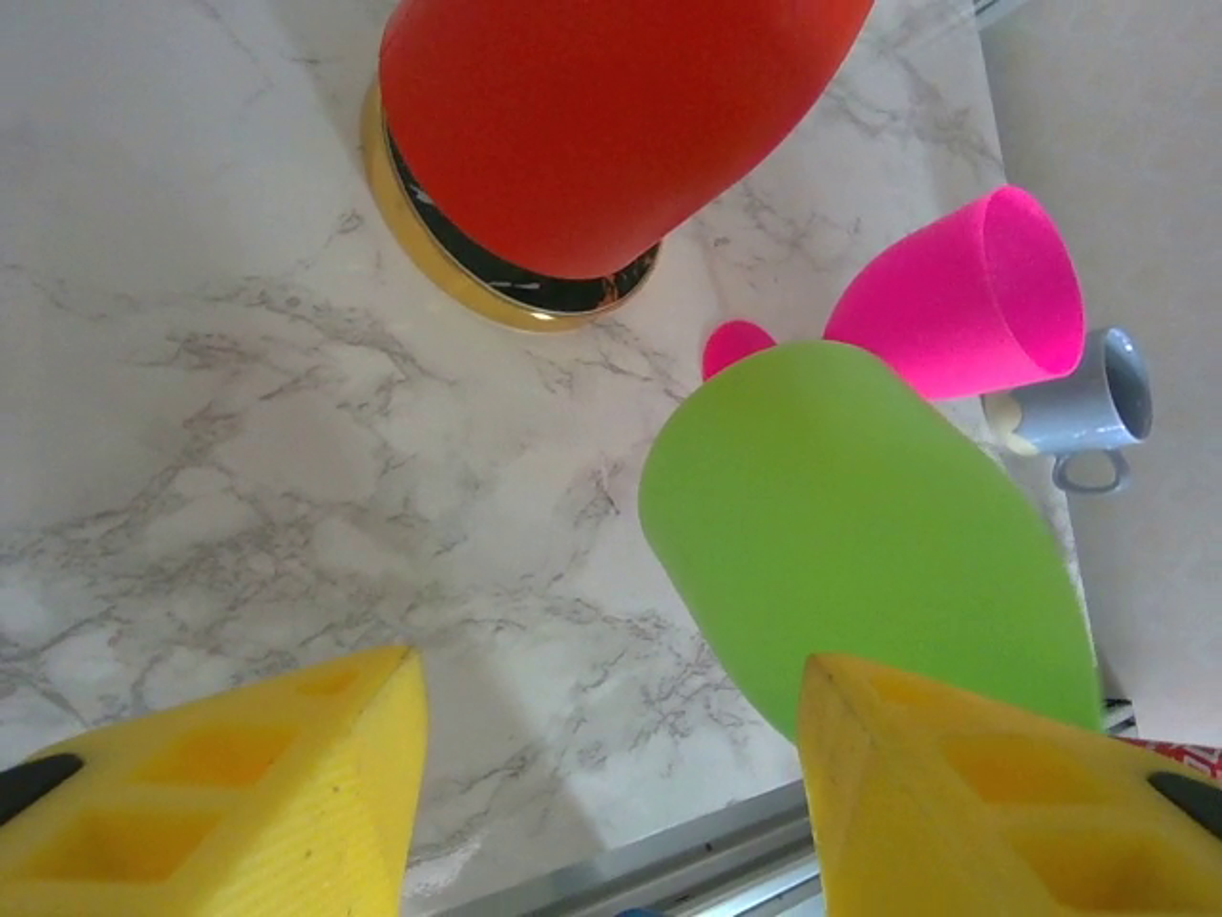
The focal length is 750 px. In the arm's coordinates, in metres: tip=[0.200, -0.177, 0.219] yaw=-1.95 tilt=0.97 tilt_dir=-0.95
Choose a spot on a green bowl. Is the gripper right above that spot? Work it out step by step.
Green bowl: pixel (860, 535)
Spot straight below the gripper: (242, 656)
Error right in the image ≈ 0.066 m
Error up in the image ≈ 0.027 m
Image right, in the arm's axes = (cos(yaw), sin(yaw)) = (cos(-1.95), sin(-1.95)) = (-0.370, -0.929)
Image up, in the arm's axes = (-sin(yaw), cos(yaw)) = (0.929, -0.370)
Move = error right × image right + error up × image up = 0.066 × (-0.370, -0.929) + 0.027 × (0.929, -0.370) = (0.001, -0.071) m
Goal = tip + move = (0.200, -0.177) + (0.001, -0.071) = (0.201, -0.248) m
Length of the move = √(0.001² + (-0.071)²) = 0.071 m
Lined up (within 0.02 m)? 0.071 ≥ 0.02, so no
